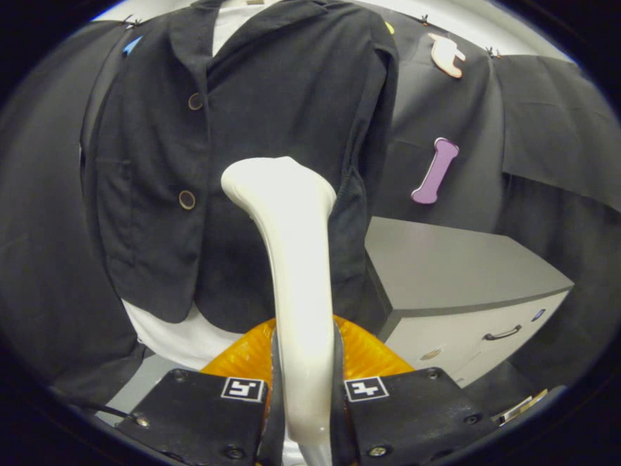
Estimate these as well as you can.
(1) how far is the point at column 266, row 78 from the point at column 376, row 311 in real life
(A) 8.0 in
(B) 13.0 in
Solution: B
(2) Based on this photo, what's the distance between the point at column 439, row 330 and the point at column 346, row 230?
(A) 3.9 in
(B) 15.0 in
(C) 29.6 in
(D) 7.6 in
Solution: D
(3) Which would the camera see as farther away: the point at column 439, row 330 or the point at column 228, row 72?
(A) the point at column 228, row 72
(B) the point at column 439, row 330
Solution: B
